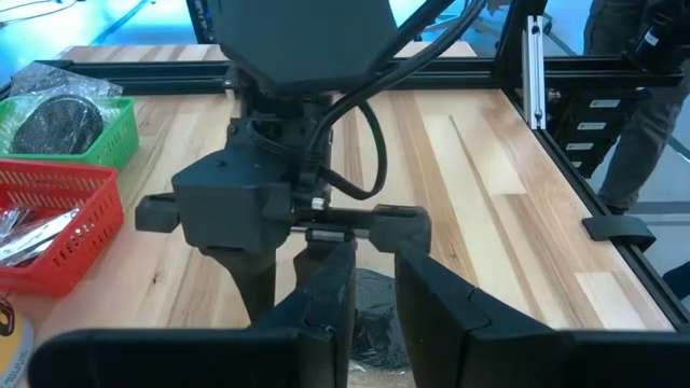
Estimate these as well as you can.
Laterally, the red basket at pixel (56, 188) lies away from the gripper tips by 29.4 centimetres to the left.
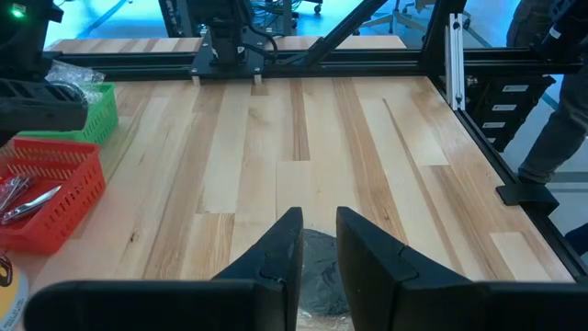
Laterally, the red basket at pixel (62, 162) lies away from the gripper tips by 27.6 centimetres to the left.
